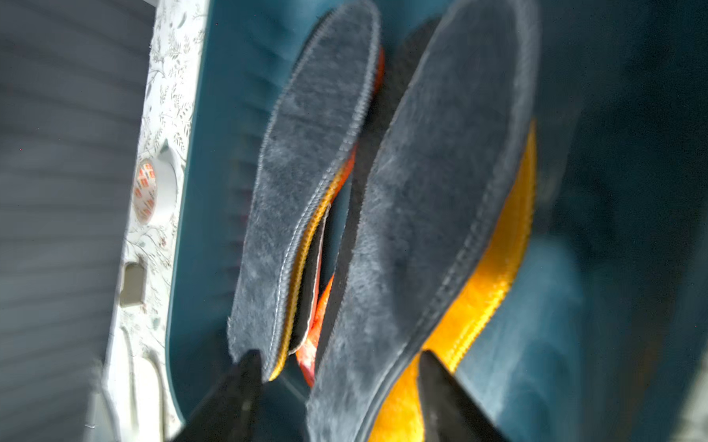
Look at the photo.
| range to the dark grey insole at (438, 187) | 10.7 cm |
| camera-to-spot at (88, 360) distance | 56.0 cm |
| closest to lens, the spot at (205, 380) or the spot at (49, 117) | the spot at (205, 380) |
| straight-line distance the spot at (401, 269) to the spot at (455, 308) | 3.3 cm |
